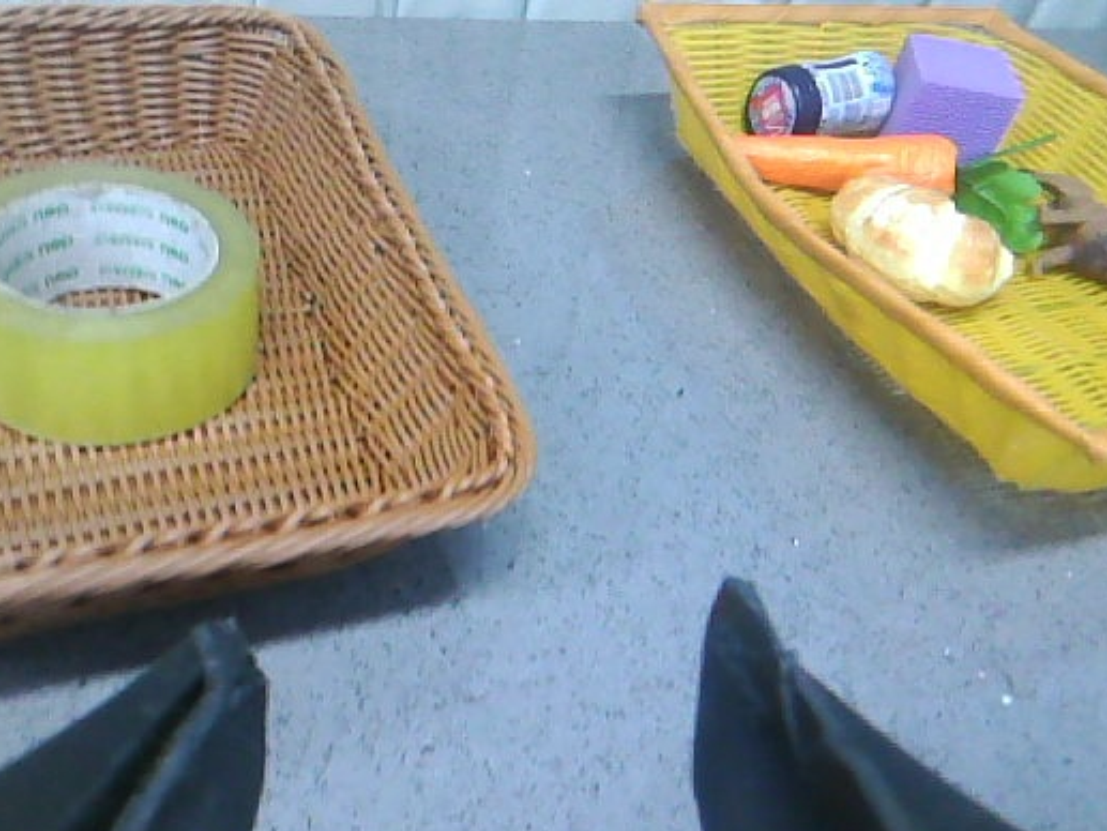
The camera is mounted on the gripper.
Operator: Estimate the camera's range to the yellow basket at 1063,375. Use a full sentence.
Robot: The distance between the lens and the yellow basket at 1063,375 is 50.9cm.
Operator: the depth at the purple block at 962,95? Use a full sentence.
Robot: The purple block at 962,95 sits 60.3cm from the camera.
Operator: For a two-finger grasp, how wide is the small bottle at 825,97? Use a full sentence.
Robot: The small bottle at 825,97 is approximately 4.1cm in width.
